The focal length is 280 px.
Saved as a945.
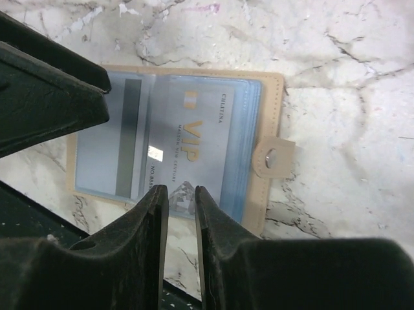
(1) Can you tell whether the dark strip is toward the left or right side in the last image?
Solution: left
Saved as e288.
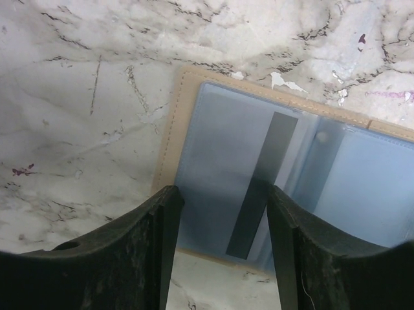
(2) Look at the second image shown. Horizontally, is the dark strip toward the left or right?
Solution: right
